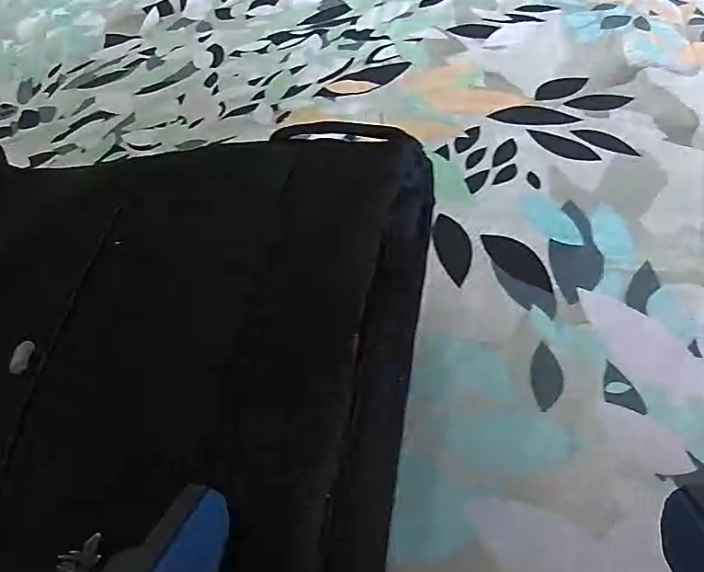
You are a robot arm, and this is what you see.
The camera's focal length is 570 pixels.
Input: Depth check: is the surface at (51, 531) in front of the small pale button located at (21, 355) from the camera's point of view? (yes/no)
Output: yes
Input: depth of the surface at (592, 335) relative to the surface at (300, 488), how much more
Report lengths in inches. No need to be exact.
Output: 3 in
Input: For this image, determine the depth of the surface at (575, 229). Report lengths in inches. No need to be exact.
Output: 9 in
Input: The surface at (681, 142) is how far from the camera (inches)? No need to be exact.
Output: 10 in
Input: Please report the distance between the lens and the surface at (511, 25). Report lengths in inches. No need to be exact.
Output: 14 in
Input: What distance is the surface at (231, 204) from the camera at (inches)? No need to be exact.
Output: 7 in
